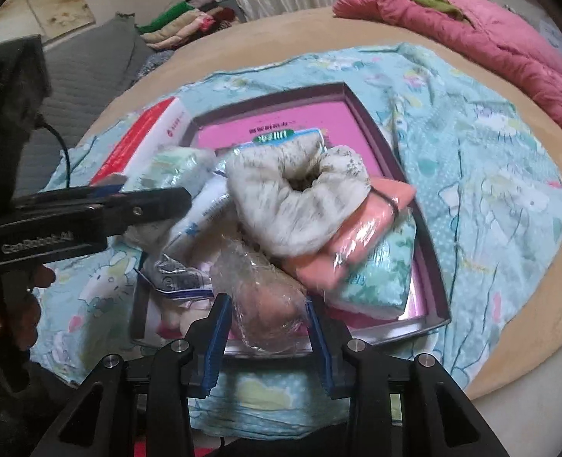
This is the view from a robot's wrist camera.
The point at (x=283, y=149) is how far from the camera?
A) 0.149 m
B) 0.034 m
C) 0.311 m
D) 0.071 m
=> A)
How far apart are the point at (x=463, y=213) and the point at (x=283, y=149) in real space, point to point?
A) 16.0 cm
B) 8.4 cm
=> A)
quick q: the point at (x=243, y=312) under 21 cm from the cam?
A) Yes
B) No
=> A)
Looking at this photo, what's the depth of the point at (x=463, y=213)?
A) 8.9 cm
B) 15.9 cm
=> B)
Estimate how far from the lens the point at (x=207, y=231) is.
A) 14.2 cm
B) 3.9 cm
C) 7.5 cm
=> A)
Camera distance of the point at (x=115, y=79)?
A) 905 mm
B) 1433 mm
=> A)
